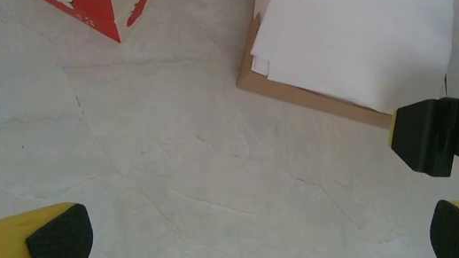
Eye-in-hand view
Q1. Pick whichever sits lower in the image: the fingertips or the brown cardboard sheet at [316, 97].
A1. The fingertips.

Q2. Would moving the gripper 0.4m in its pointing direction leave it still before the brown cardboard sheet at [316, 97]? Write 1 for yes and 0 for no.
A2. 0

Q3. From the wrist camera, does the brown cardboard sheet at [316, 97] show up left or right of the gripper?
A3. Right.

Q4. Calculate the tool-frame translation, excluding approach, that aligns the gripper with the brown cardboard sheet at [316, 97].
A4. 0.057m to the right and 0.085m down.

